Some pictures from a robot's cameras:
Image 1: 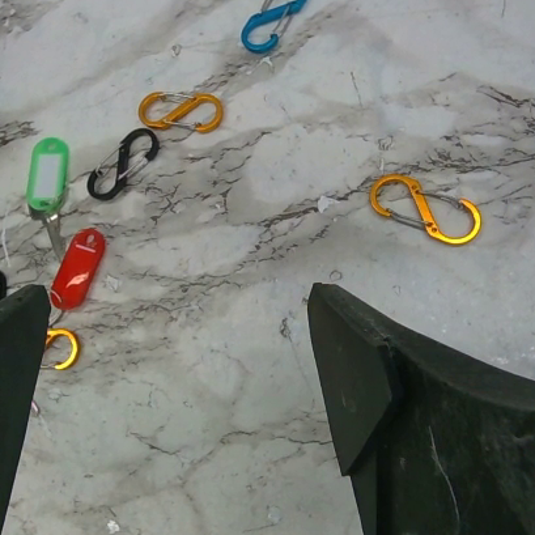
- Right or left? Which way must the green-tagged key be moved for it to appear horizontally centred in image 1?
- Right.
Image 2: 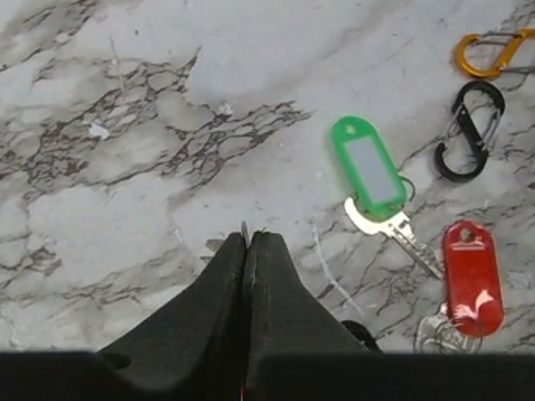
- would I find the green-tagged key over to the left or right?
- Right.
